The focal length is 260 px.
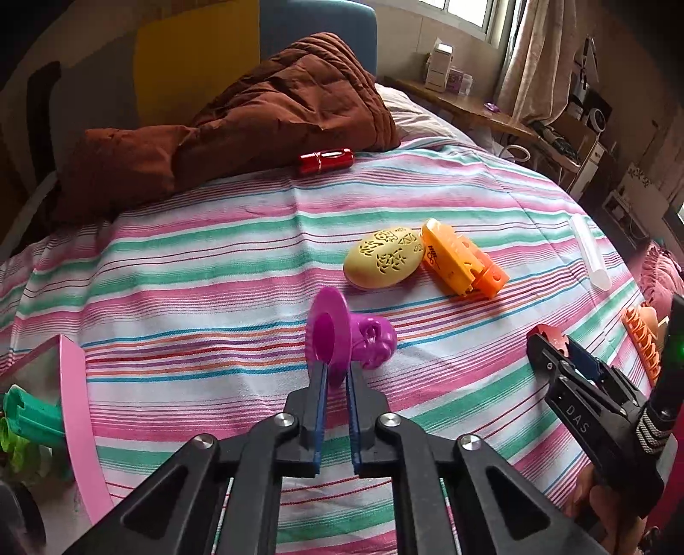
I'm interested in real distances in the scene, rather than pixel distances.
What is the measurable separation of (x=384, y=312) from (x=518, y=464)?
15.0 cm

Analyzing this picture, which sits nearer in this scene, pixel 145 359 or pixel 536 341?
pixel 145 359

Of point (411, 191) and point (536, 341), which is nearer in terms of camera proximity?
point (536, 341)

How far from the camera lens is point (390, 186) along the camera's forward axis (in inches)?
10.74

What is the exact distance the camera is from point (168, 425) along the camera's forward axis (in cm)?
11.6

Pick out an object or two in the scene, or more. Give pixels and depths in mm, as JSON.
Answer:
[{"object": "red cylinder", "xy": [326, 161], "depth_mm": 259}, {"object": "brown quilt", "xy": [256, 115], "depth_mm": 228}, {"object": "orange toy", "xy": [462, 260], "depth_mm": 189}, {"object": "purple toy", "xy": [367, 337], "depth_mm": 146}, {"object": "yellow oval case", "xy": [384, 255], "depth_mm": 177}, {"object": "striped bedspread", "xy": [213, 273], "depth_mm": 183}]

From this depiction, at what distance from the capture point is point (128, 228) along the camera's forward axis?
197 mm

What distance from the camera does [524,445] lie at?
0.415 ft

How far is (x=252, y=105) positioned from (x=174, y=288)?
0.753 ft

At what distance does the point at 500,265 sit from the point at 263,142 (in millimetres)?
278

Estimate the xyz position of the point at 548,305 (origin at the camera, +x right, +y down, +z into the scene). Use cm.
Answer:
(21.7, 0.8, 20.4)

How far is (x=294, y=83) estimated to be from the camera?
286 mm

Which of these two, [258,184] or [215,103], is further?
[215,103]

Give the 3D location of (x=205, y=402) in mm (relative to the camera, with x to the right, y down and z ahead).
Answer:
(-75, 61, 130)

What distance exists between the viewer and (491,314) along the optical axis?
0.192 m

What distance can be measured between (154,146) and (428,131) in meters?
0.437

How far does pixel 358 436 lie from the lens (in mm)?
75

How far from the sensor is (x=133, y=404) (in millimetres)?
117
